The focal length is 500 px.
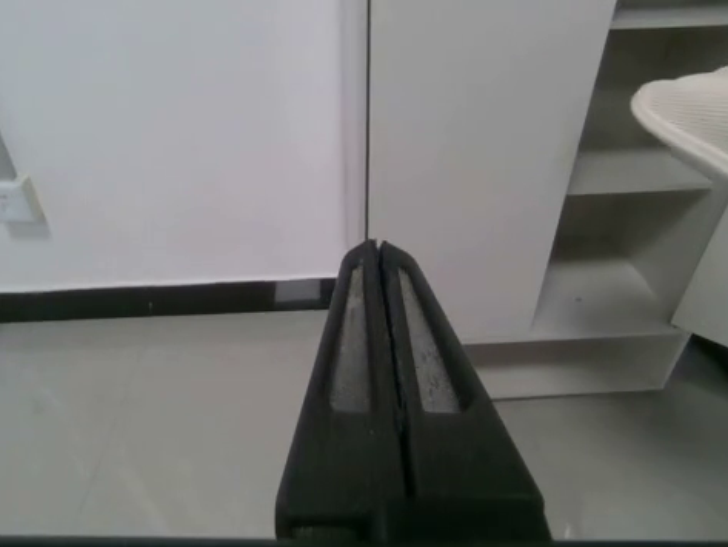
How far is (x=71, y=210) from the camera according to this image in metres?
0.70

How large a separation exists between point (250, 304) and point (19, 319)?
1.231 feet

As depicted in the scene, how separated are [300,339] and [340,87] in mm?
372

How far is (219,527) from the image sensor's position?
553 mm

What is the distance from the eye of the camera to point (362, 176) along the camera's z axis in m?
0.49

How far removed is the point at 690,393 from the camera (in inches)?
29.22

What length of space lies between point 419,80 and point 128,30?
1.279ft

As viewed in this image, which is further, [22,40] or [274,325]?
[274,325]

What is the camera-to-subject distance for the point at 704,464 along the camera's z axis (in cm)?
65.6

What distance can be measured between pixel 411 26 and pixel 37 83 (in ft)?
1.62

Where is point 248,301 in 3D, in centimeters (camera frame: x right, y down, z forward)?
(-18.9, 4.5, 80.5)

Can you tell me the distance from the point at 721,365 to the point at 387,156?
0.65 meters

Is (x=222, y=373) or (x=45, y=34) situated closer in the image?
(x=45, y=34)

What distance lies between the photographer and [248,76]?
0.64m

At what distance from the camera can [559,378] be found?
73.6 centimetres

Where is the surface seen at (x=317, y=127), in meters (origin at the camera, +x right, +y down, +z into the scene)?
(-0.064, -0.197, 0.679)

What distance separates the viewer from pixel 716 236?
571 millimetres

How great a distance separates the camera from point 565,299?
2.274 ft

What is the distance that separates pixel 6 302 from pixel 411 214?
67.0cm

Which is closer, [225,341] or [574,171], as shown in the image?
[574,171]

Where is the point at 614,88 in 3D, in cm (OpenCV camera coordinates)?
(33.4, -24.7, 69.2)
